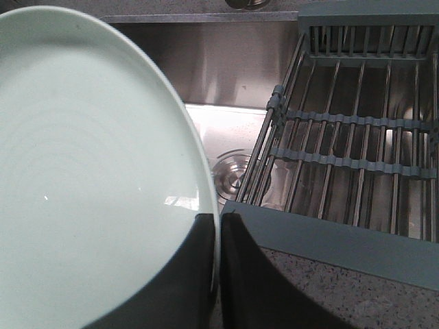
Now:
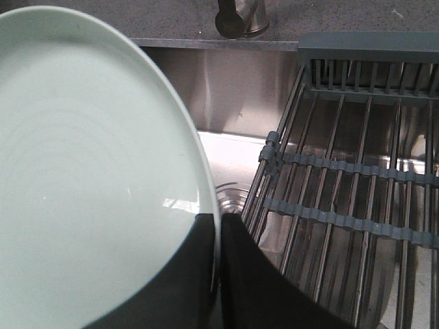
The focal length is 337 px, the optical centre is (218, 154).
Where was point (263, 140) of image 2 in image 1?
[264, 111]
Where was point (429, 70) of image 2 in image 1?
[416, 32]
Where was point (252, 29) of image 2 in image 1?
[256, 2]
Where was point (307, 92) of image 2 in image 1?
[306, 59]
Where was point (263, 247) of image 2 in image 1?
[268, 204]
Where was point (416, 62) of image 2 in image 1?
[405, 25]
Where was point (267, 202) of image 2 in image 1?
[274, 150]
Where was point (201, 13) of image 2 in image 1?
out of view
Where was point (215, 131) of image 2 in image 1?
[219, 105]
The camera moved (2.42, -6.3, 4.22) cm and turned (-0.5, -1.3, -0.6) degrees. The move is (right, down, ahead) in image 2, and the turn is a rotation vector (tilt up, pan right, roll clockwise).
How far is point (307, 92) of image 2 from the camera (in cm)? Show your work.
Same point in image 1: (306, 59)
Lens distortion: small
Corrected for the turn = (306, 59) rotated by (0.5, 1.3, 0.6) degrees = (315, 56)
Shift in y = 56 - 92 = -36 px
Pixels from centre = 56 - 154 = -98 px
Depth = (focal length * move down - pixels from centre * move ahead) / shift = (337 * (-6.3) - (-98) * 4.22) / (-36) = (-2123.1 - (-413.56)) / (-36) = -1709.54 / (-36) = 47.5 cm
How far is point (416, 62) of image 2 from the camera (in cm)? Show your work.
Same point in image 1: (405, 25)
Lens distortion: small
Corrected for the turn = (405, 25) rotated by (0.5, 1.3, 0.6) degrees = (417, 22)
Shift in y = 22 - 62 = -40 px
Pixels from centre = 22 - 154 = -132 px
Depth = (focal length * move down - pixels from centre * move ahead) / shift = (337 * (-6.3) - (-132) * 4.22) / (-40) = (-2123.1 - (-557.04)) / (-40) = -1566.06 / (-40) = 39.2 cm
